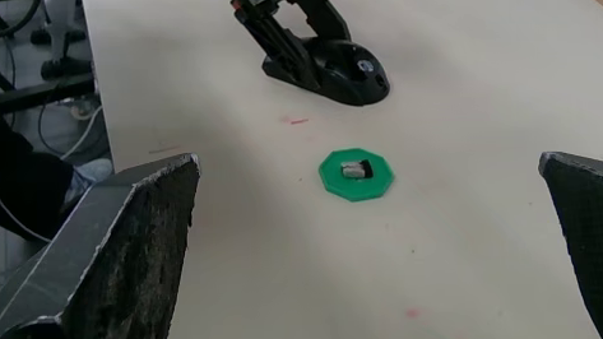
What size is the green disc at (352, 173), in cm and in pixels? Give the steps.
Real size ≈ 4.6 cm
Endpoints: (322, 162), (388, 187)
Apparent size = √((388 − 322)² + (187 − 162)²) = 71 px
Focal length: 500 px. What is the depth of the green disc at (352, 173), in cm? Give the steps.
Depth = focal length × real size ÷ apparent size = 500 × 4.6 ÷ 71 = 32.4 cm
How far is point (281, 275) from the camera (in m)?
0.256
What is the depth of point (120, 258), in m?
0.066
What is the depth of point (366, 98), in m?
0.388
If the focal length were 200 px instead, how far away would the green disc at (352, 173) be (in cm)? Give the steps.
Depth = focal length × real size ÷ apparent size = 200 × 4.6 ÷ 71 = 13.0 cm
